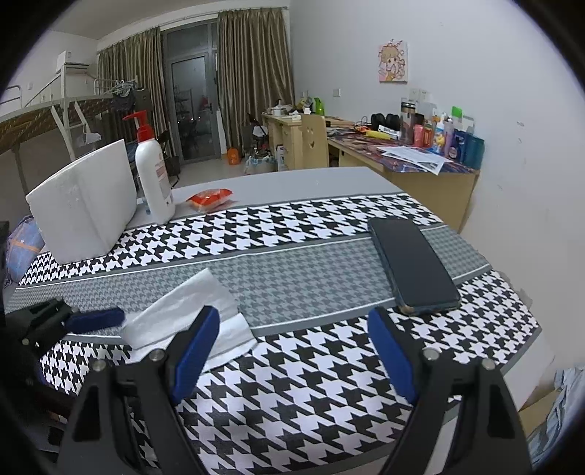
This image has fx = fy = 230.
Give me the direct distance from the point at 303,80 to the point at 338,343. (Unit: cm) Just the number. 333.5
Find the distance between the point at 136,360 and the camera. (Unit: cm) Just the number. 14.8
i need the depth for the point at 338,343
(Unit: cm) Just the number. 17.0
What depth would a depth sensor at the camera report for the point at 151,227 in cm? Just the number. 33.2
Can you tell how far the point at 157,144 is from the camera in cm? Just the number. 28.5
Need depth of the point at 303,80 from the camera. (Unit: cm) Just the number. 246.7
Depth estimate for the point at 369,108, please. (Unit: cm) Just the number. 135.5
